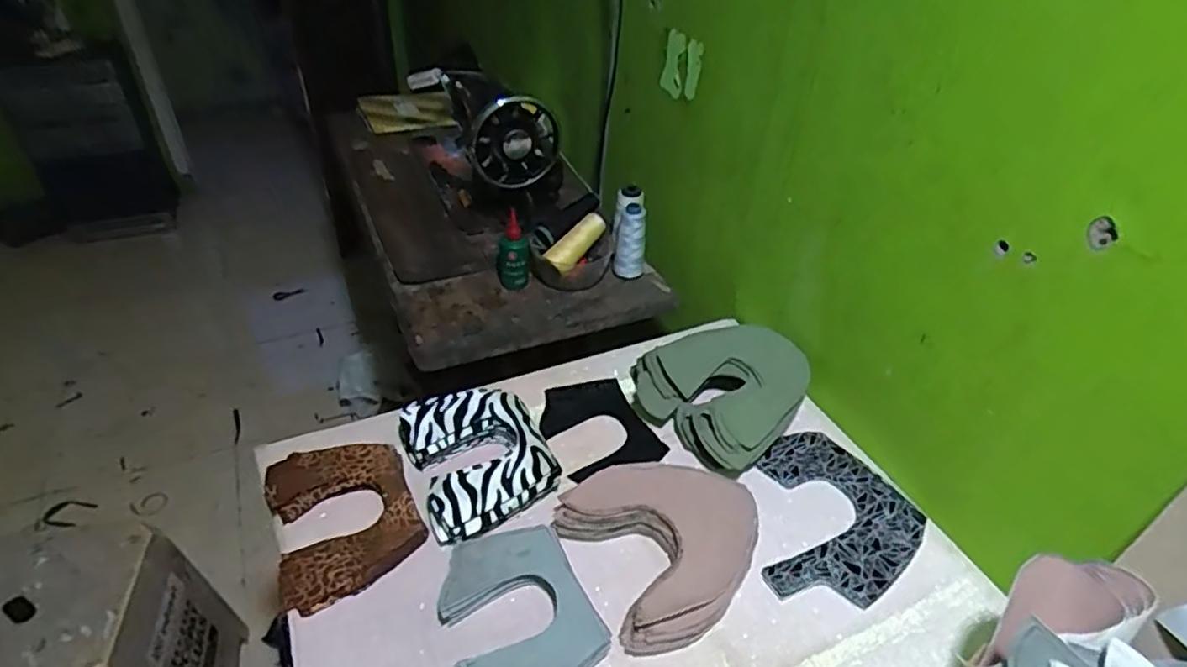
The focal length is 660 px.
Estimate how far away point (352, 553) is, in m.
0.639
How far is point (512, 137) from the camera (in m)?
0.958
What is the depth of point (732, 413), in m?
0.750
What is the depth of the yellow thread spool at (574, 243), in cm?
97.6
